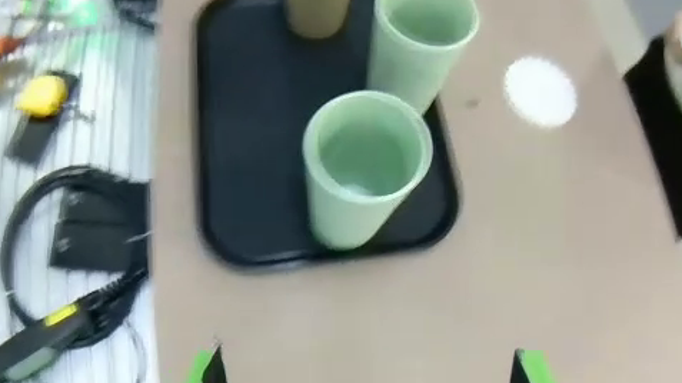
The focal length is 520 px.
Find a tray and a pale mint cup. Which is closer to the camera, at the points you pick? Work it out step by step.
Tray: pixel (263, 79), depth ≈ 54.7 cm
Pale mint cup: pixel (426, 16), depth ≈ 46.2 cm
Compare the depths: 46.2 < 54.7
Closer: pale mint cup
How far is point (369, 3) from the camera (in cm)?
59.8
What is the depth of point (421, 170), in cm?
36.3
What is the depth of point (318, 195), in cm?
38.8
